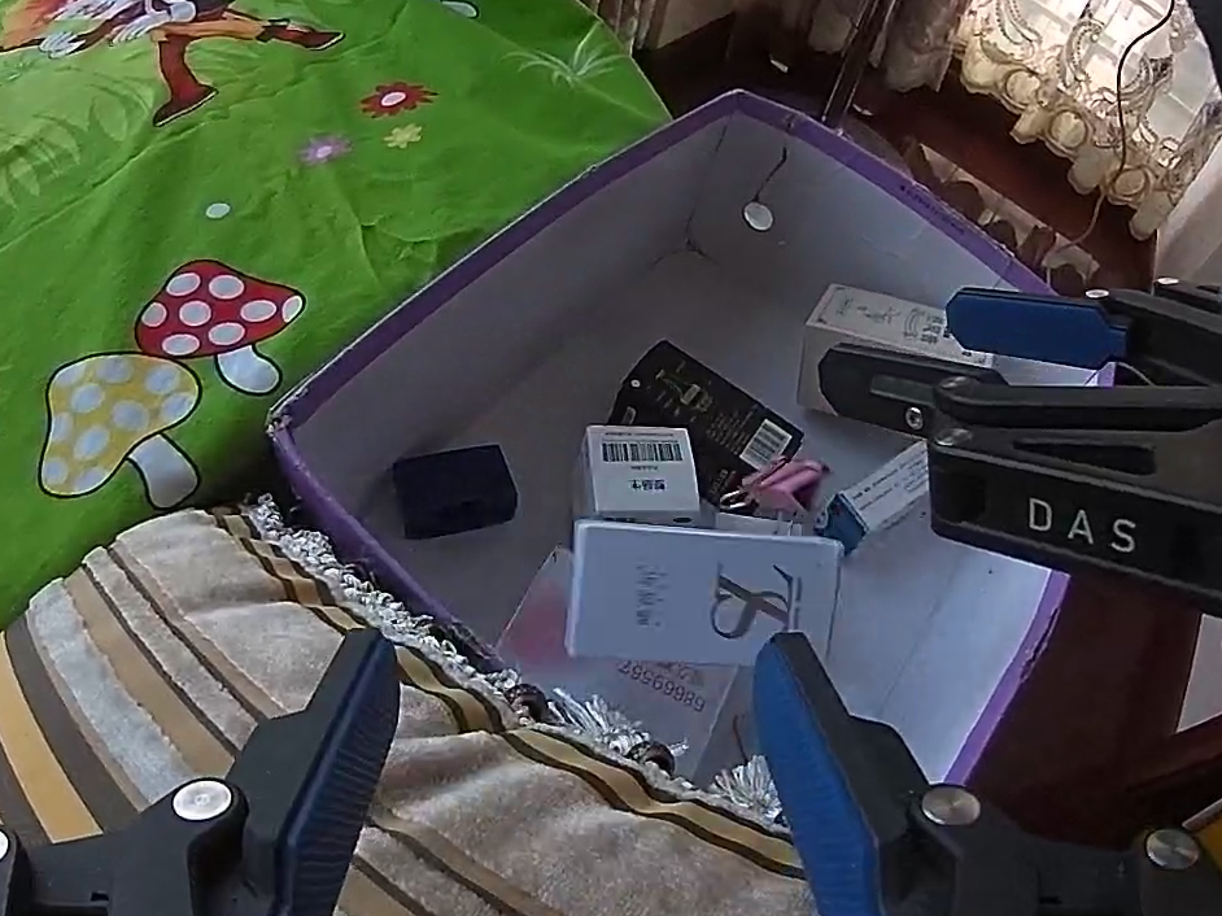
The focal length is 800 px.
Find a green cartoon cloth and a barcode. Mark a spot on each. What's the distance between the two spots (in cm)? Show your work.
Green cartoon cloth: at (91, 151), depth: about 31.1 cm
Barcode: at (610, 449), depth: about 30.5 cm
Difference across the image: about 27.8 cm
Depth difference = 31.1 - 30.5 = 0.6 cm
Total distance = sqrt(difference across the image^2 + depth difference^2) = sqrt(27.8^2 + 0.6^2) = 27.8 cm
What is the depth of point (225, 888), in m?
0.07
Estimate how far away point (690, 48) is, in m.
1.50
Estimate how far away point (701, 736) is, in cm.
28.4
